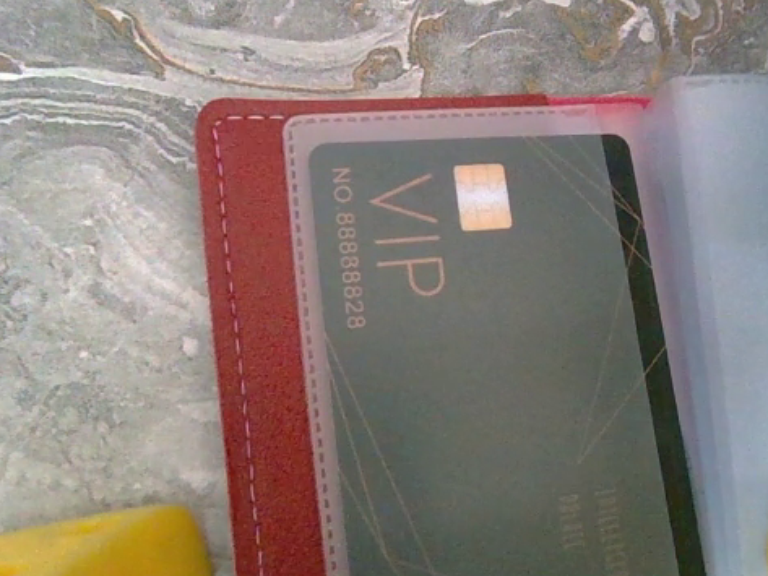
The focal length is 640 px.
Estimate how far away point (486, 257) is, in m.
0.100
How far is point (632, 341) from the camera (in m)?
0.103
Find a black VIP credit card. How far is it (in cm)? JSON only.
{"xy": [520, 520], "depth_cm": 9.3}
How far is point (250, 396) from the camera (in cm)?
9.0
